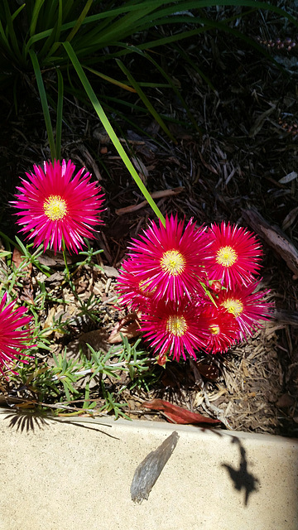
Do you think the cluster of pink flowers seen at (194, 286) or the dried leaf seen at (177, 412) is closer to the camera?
The cluster of pink flowers
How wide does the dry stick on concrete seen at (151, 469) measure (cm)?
Approximately 1.5 centimeters
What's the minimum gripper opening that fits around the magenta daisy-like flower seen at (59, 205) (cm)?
Approximately 6.0 centimeters
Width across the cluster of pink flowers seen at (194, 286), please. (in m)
Approximately 0.101 meters
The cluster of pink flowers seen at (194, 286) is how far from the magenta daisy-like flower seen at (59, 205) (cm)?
Approximately 9.8 centimeters
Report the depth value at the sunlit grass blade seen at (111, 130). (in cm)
Approximately 38.9 centimeters
